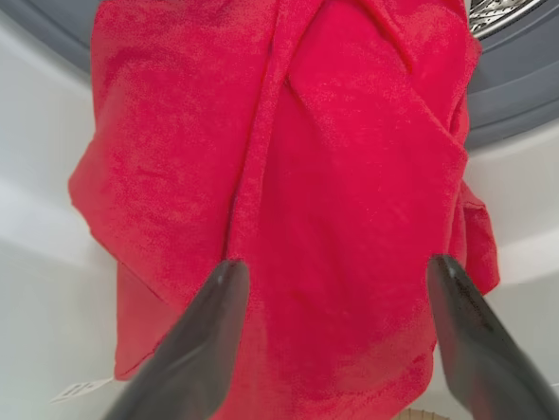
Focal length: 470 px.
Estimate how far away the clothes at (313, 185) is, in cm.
15.3
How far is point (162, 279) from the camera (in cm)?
14.7
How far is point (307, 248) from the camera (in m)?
0.157
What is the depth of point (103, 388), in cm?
26.4
